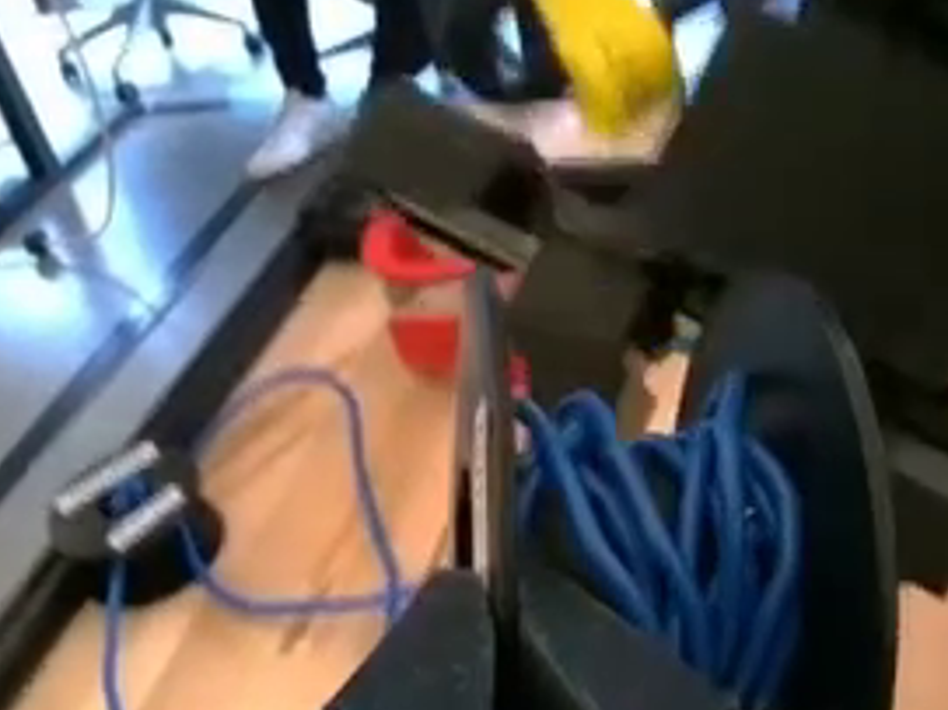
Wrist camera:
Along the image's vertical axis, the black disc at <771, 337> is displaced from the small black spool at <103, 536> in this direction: up.
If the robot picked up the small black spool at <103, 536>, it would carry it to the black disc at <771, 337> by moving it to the right in the frame.
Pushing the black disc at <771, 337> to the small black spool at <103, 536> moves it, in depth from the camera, farther
